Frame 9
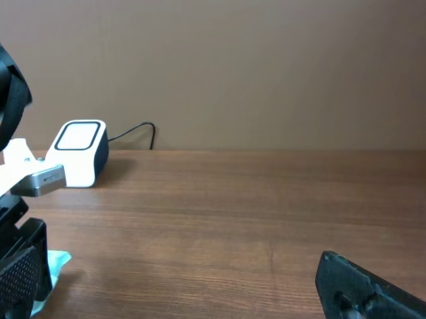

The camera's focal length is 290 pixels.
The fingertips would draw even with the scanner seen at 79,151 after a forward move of 38.3 cm.
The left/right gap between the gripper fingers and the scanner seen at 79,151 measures 17.3 cm to the left.
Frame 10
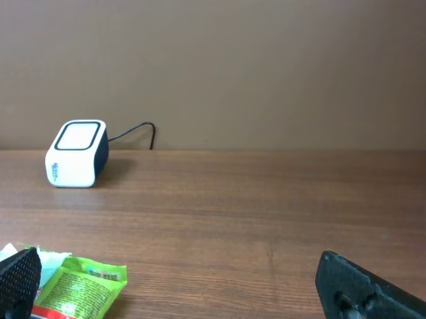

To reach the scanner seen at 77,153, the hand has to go left.
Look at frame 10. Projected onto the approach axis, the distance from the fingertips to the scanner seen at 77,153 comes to 37.9 cm.
